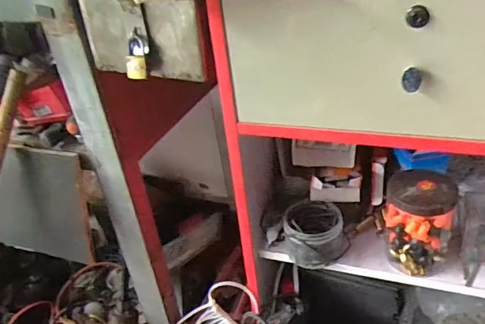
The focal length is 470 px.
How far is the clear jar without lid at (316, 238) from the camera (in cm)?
67.1
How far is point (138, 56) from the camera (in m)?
0.558
